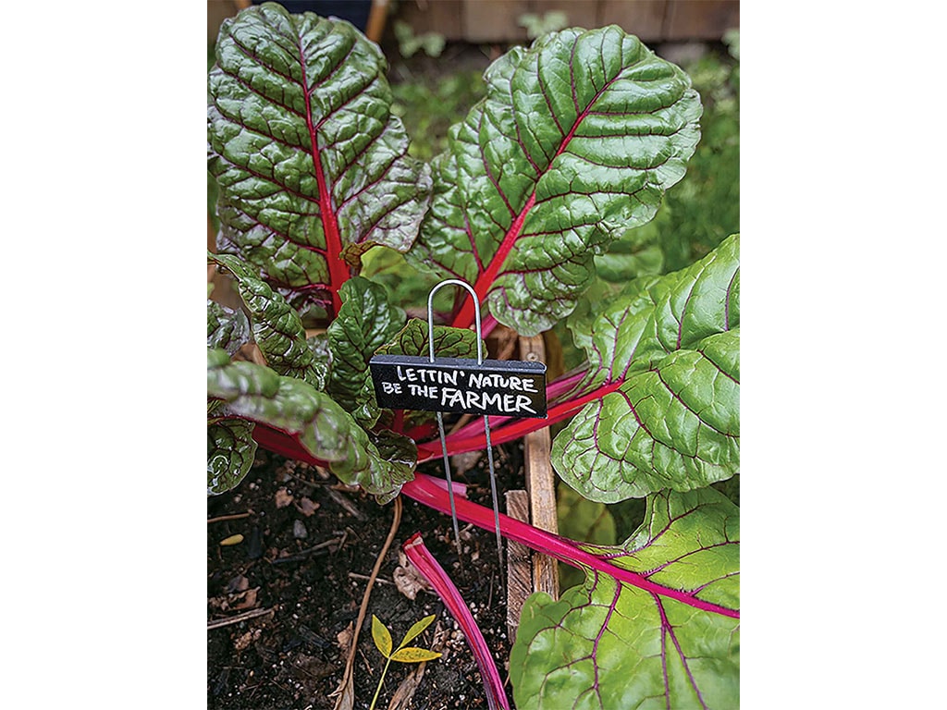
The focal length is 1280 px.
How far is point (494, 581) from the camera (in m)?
1.029
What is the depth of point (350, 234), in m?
1.088
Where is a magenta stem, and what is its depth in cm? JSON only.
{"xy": [547, 541], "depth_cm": 99.8}
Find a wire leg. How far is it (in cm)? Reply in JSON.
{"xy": [495, 492], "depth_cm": 93.4}
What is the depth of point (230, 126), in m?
1.041
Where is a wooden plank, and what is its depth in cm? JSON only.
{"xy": [541, 484], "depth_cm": 106.7}
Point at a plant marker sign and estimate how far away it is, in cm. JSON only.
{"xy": [462, 392], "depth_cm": 89.9}
